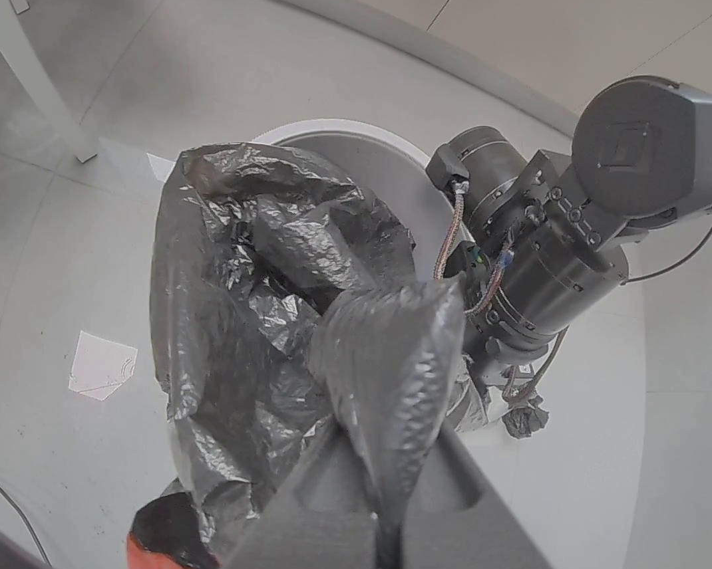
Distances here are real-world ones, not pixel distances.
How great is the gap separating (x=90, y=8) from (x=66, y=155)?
0.288m

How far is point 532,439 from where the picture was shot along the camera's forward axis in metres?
0.585

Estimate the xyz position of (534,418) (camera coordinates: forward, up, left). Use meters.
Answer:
(0.540, -0.239, -0.293)

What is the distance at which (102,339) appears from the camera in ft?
1.257

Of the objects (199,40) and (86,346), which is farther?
(199,40)

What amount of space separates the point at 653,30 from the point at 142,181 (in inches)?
33.48

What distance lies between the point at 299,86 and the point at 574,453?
876 millimetres

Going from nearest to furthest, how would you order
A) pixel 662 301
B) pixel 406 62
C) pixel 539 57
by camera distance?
1. pixel 539 57
2. pixel 406 62
3. pixel 662 301

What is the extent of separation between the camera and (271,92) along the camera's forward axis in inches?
19.11

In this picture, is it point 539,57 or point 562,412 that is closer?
point 539,57

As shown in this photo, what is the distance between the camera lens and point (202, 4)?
17.80 inches

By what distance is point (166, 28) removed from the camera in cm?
43.0

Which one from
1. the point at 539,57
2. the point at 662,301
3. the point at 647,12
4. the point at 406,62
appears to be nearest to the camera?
the point at 647,12

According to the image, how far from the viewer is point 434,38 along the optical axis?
0.521 meters

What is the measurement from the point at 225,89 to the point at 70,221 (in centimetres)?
29.6

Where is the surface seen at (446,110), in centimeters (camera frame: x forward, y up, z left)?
(59.8, 33.5, -17.6)

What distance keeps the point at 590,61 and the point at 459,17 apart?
0.894 ft

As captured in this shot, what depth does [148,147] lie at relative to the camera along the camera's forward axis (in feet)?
1.373

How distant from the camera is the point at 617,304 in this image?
2.345 ft

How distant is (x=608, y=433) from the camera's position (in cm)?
65.5

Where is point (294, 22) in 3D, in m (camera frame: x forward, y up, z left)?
(0.508, 0.471, 0.124)

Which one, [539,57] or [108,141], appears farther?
[539,57]

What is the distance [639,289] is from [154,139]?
112.3 cm
